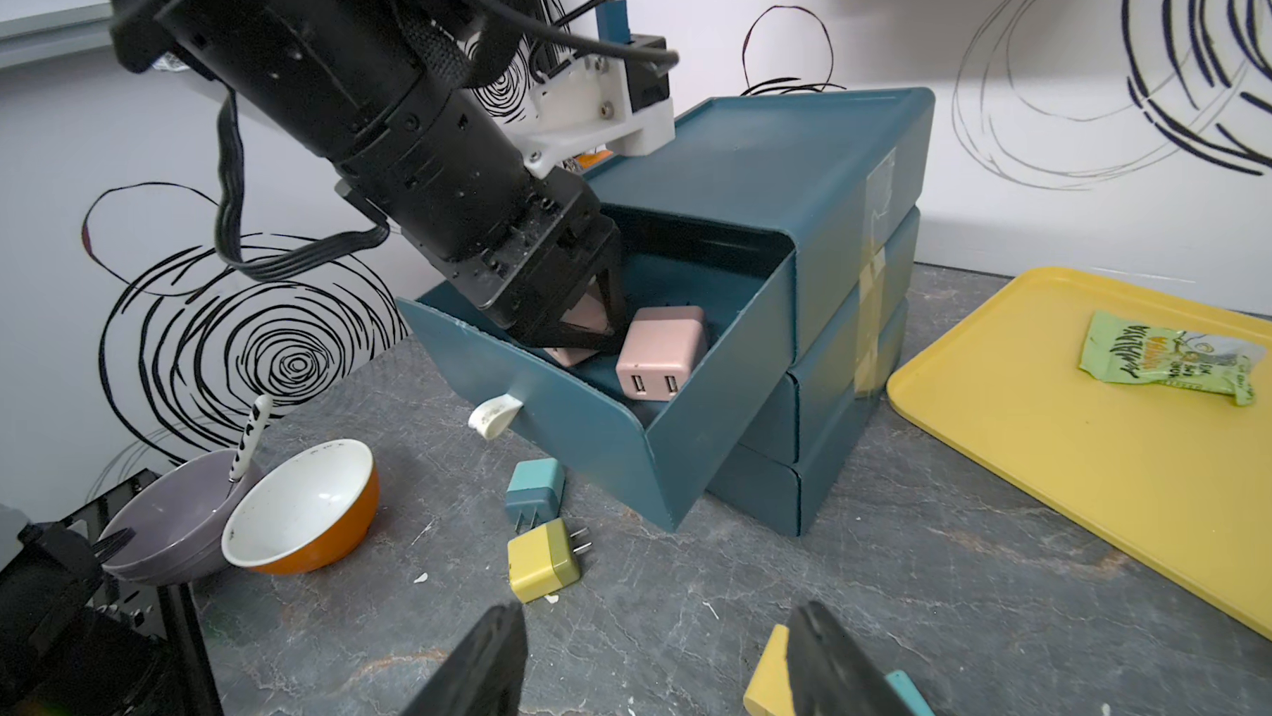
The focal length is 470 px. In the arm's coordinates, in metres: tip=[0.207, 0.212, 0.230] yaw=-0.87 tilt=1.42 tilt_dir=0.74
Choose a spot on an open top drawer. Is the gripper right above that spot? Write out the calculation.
Open top drawer: at (592, 439)
Going straight down, the gripper lands: below the image
Gap right in the image ≈ -0.034 m
Gap up in the image ≈ 0.087 m
Image right, in the arm's axes = (cos(yaw), sin(yaw)) = (cos(-0.87), sin(-0.87)) = (0.645, -0.764)
Image up, in the arm's axes = (-sin(yaw), cos(yaw)) = (0.764, 0.645)
Move = gap right × image right + gap up × image up = -0.034 × (0.645, -0.764) + 0.087 × (0.764, 0.645) = (0.045, 0.082) m
Target = tip + move = (0.207, 0.212) + (0.045, 0.082) = (0.252, 0.294) m
Distance to move = √(0.045² + 0.082²) = 0.094 m
Lined up (within 0.02 m)? 0.094 ≥ 0.02, so no
